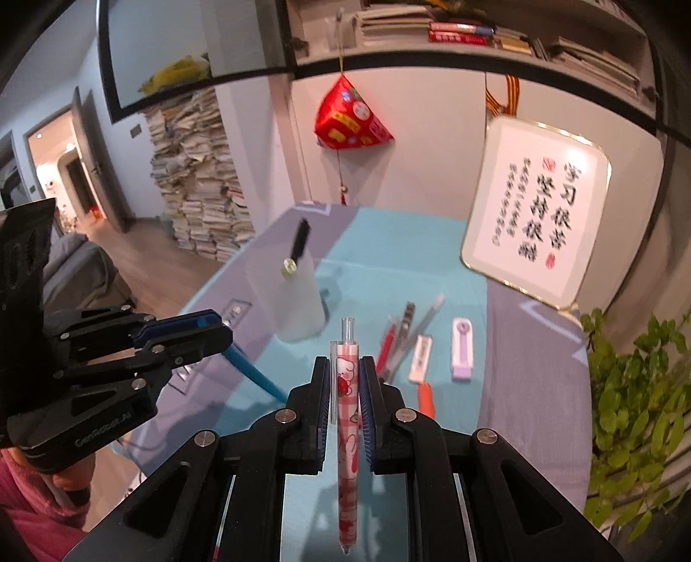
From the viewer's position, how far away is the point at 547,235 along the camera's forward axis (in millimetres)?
275

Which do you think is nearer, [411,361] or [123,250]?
[411,361]

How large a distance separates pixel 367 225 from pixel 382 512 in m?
0.44

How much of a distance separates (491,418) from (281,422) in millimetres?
229

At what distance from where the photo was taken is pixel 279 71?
0.50 metres

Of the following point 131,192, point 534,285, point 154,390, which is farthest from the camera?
point 131,192

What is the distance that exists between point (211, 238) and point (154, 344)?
1404 millimetres

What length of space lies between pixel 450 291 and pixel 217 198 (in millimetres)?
1142

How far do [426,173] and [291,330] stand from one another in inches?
21.57

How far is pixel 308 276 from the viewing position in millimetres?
268

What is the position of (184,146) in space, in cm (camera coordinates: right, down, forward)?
(-74.1, -69.6, 93.7)

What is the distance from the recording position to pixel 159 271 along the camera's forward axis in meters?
1.48

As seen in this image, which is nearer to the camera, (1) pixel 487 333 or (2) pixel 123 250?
(1) pixel 487 333

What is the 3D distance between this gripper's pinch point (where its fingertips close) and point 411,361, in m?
0.17

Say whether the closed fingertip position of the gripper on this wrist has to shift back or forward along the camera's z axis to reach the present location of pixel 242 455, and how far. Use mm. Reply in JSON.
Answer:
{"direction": "back", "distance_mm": 70}

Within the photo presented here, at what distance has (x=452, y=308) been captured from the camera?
1.048ft

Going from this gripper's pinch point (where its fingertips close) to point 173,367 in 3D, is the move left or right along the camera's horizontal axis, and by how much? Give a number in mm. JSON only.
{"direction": "left", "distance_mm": 89}

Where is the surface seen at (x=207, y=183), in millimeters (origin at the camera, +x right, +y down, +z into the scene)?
(-637, -524, 1050)

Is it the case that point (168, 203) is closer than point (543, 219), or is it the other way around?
point (543, 219)

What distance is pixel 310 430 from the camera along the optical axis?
7.4 centimetres

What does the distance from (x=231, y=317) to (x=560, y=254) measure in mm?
467

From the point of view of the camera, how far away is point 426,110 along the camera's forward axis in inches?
19.48

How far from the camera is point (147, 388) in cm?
8.6

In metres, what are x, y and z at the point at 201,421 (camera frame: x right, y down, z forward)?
(-0.157, 0.139, 0.241)

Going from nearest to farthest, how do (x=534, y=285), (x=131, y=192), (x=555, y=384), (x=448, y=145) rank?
(x=555, y=384) < (x=534, y=285) < (x=448, y=145) < (x=131, y=192)

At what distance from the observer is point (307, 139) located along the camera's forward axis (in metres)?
0.68

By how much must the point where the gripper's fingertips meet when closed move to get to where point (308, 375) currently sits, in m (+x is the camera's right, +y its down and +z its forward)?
(-0.039, 0.049, 0.149)
